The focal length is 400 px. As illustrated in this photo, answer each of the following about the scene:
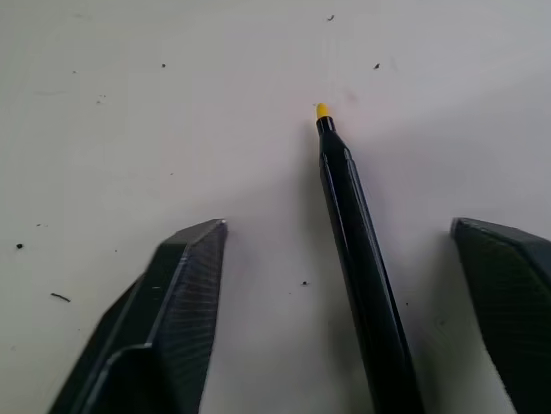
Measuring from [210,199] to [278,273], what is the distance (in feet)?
0.096

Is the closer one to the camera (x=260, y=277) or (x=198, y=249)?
(x=198, y=249)

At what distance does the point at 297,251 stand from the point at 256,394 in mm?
37

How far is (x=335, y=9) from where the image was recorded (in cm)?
14.0

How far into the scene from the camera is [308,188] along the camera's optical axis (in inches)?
4.42

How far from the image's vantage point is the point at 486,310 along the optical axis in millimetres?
80

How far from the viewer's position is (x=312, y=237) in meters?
0.107

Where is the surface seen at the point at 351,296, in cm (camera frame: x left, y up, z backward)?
(-1.8, -2.2, -9.4)

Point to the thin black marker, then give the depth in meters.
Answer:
(360, 274), 0.094 meters

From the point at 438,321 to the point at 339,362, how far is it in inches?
1.03

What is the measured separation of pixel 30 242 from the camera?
114mm

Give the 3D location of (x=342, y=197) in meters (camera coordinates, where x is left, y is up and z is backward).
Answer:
(-0.017, 0.002, -0.102)

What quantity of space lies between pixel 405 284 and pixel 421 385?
2.4 cm

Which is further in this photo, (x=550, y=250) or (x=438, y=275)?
(x=438, y=275)

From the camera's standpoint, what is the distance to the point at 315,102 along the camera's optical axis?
12.4 centimetres

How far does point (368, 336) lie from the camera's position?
88 mm

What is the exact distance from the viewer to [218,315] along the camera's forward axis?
99mm

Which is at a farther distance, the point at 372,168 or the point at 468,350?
the point at 372,168
